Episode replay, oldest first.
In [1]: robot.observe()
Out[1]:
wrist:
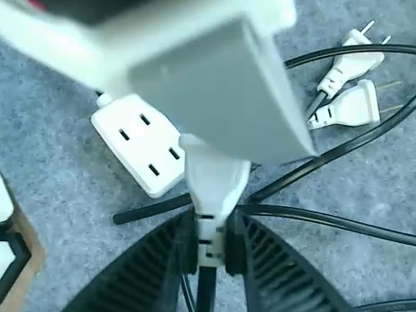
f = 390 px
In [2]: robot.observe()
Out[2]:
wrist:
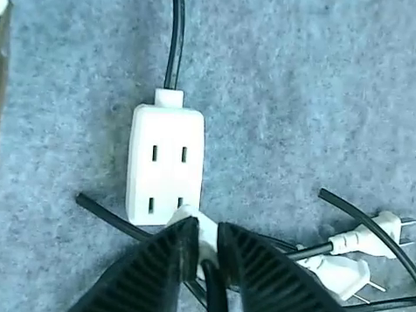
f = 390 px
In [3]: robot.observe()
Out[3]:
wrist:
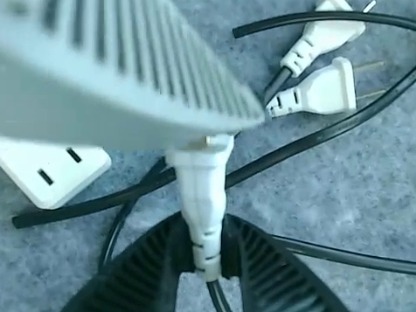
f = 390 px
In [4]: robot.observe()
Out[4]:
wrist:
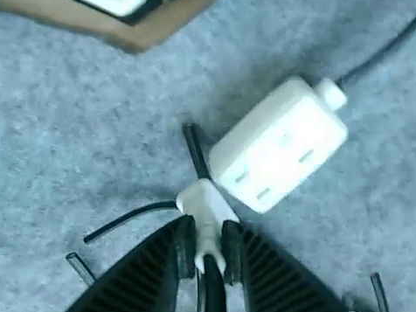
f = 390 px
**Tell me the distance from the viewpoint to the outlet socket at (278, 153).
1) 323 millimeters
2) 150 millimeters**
2)

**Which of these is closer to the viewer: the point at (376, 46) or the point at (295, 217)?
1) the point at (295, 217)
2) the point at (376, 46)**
2)

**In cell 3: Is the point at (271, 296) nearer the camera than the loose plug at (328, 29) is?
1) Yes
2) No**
1)

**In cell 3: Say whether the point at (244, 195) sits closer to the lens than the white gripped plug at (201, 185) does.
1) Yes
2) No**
2)

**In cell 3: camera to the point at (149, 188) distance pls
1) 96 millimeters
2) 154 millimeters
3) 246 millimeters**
2)

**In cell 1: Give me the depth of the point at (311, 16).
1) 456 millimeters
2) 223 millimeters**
2)

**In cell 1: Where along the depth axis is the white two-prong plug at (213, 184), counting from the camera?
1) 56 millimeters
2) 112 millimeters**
2)

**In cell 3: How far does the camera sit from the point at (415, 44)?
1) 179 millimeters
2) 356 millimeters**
1)

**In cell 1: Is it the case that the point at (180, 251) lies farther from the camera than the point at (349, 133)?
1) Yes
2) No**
2)

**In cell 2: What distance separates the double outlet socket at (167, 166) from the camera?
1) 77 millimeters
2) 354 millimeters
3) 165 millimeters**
3)

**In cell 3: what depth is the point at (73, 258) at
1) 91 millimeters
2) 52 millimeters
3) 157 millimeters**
3)

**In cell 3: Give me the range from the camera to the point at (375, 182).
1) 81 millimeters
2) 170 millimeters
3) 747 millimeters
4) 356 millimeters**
2)

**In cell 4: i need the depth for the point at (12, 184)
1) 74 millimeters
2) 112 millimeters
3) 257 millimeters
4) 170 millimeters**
4)

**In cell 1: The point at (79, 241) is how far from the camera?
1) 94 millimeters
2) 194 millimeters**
2)

